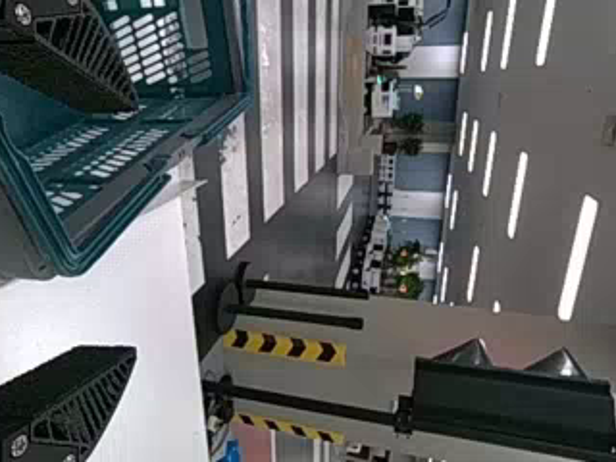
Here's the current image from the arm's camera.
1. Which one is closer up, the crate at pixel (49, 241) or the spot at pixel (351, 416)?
The crate at pixel (49, 241).
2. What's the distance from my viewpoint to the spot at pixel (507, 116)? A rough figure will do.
7.1m.
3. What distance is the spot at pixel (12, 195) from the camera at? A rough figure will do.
0.2m.
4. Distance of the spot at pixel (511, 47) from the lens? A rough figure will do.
7.2m.
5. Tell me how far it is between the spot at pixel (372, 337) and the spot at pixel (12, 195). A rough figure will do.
2.7m.
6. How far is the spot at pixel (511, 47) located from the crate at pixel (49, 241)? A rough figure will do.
8.5m.
